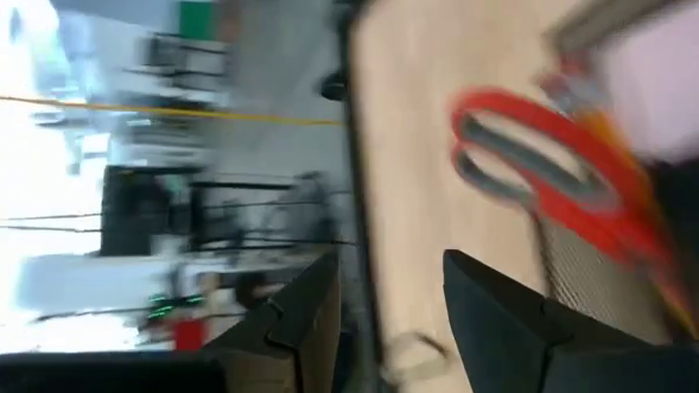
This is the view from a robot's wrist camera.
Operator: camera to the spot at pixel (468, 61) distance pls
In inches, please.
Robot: ~14.6 in
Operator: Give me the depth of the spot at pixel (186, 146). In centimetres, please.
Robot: ~451.9 cm
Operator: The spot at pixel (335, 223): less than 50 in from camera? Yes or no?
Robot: no
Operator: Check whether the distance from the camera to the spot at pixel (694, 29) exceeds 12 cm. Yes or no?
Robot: yes
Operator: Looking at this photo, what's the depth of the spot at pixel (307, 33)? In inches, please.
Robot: ~126.4 in
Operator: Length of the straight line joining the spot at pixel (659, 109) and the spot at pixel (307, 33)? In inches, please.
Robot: ~130.7 in
